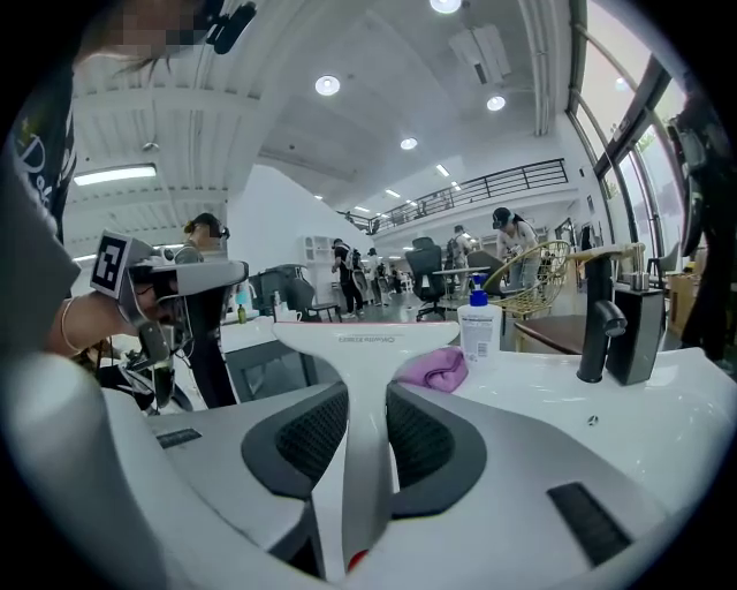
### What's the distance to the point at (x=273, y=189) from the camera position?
295.0 cm

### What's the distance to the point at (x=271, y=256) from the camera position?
290.7 cm

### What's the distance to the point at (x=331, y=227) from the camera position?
428.9 cm

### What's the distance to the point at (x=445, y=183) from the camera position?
621.9 cm

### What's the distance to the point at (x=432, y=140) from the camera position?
447.8 cm

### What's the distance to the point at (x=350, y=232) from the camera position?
484.9 cm

